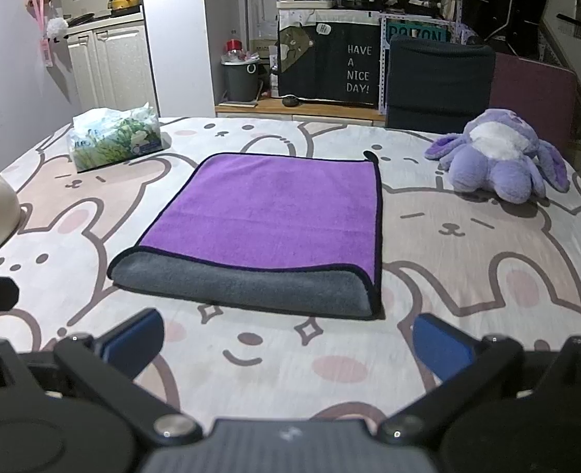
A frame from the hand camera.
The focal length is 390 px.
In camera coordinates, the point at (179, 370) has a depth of 32.8 cm.
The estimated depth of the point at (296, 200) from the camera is 53.5 cm.
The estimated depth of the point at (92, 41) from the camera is 221.1 cm.
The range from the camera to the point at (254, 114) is 231.9 cm.
